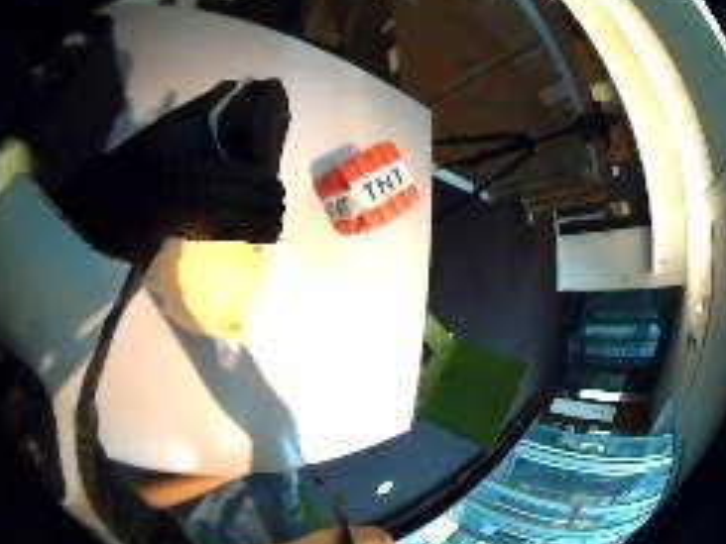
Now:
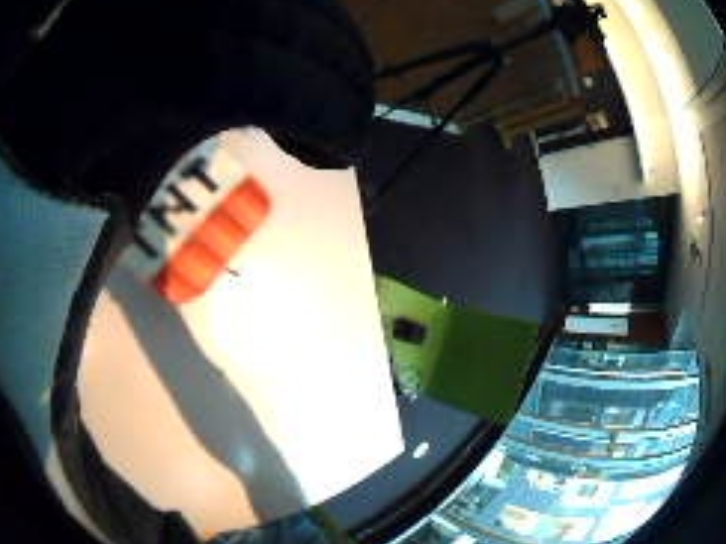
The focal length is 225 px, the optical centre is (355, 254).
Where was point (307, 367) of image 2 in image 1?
[380, 314]
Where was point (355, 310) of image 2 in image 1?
[413, 289]
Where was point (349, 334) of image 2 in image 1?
[407, 303]
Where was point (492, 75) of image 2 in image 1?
[523, 160]
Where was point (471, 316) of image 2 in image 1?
[473, 347]
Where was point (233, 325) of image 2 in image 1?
[351, 268]
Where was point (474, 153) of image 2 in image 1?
[499, 223]
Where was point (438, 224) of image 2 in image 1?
[455, 276]
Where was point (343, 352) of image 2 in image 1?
[401, 314]
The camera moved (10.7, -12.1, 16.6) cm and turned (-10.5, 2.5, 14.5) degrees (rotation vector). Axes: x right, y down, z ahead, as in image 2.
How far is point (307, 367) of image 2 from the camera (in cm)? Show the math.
Same point in image 1: (380, 314)
Lens distortion: too large to triangulate
Depth by eye: about 26.7 cm
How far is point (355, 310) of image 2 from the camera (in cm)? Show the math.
Same point in image 1: (413, 289)
Lens distortion: small
With the camera's turn undone = (413, 289) rotated by (10.5, -2.5, -14.5) degrees = (404, 234)
Shift in y = 234 - 310 = -76 px
Pixels from centre = 234 - 254 = -20 px
Depth = (focal length * move down - pixels from centre * move ahead) / shift = (225 * (-12.1) - (-20) * 16.6) / (-76) = (-2722.5 - (-332)) / (-76) = -2390.5 / (-76) = 31.5 cm
